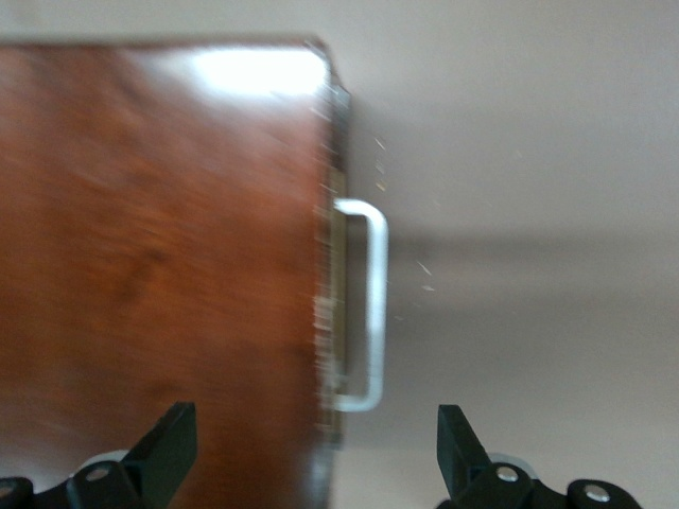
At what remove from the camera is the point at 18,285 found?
9.91 inches

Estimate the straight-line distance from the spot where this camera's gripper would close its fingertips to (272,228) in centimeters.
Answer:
11.0

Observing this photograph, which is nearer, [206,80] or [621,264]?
[206,80]

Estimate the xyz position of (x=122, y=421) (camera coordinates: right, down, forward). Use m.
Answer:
(-0.149, 0.110, 0.275)

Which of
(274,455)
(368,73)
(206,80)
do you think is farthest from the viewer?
(368,73)

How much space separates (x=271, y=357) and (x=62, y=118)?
18.0 centimetres

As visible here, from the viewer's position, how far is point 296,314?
248 mm

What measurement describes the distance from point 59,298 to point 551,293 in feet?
1.489

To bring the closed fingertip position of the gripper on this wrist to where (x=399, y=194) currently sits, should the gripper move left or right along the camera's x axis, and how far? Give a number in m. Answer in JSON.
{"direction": "right", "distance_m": 0.070}

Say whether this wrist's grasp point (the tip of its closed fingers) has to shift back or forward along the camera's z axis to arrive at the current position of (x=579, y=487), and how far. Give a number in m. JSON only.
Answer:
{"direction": "back", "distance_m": 0.067}

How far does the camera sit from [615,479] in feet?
1.684

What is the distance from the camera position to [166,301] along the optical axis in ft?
0.820

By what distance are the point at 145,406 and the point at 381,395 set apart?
29.7 cm

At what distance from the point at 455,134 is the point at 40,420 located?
0.422m

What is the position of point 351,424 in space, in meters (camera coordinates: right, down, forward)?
(0.011, 0.207, 0.513)

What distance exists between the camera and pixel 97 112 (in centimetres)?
22.2

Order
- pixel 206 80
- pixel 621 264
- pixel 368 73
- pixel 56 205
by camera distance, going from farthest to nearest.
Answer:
pixel 621 264 > pixel 368 73 > pixel 56 205 > pixel 206 80

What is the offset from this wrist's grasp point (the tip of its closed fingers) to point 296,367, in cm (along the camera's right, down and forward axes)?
(-1.9, 0.6, 9.5)

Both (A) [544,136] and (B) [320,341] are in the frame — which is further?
(A) [544,136]

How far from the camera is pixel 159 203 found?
23.4cm

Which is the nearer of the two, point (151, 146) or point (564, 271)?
point (151, 146)

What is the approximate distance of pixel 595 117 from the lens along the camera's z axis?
0.405 meters

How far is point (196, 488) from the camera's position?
28.9cm

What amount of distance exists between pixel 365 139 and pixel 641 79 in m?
0.271

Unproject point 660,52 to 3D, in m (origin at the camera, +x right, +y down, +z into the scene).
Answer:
(0.301, -0.196, 0.387)

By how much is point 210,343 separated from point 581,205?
1.277ft

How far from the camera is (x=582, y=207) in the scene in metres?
0.427
